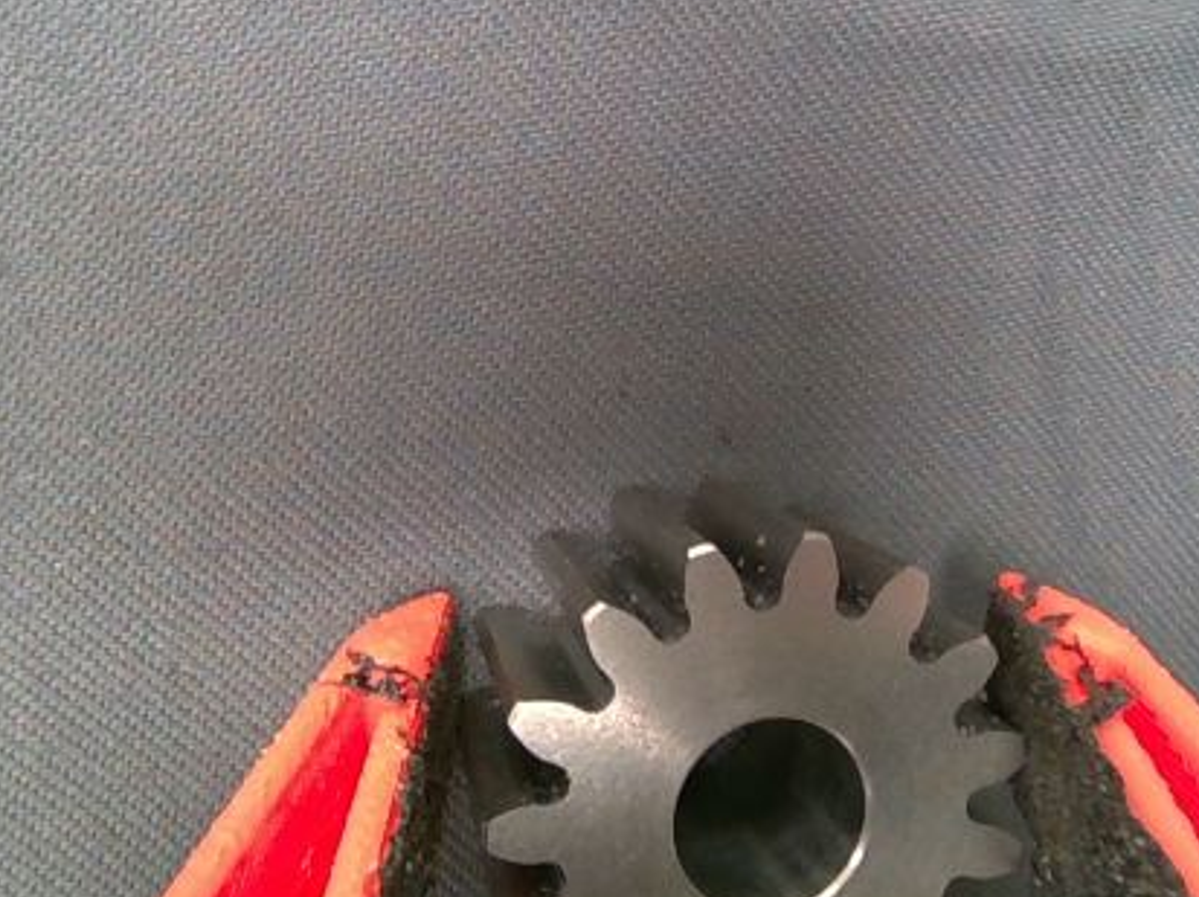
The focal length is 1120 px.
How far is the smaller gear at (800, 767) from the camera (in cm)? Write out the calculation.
True size ≈ 4.1 cm
Opposite edges: (471, 767), (1014, 767)
Size in pixels = 1014 - 471 = 543 px
Distance = focal length · true size / size in pixels = 1120 · 4.1 / 543 = 8.5 cm
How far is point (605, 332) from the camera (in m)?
0.102
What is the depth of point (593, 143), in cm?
10.1
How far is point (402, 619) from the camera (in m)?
0.088
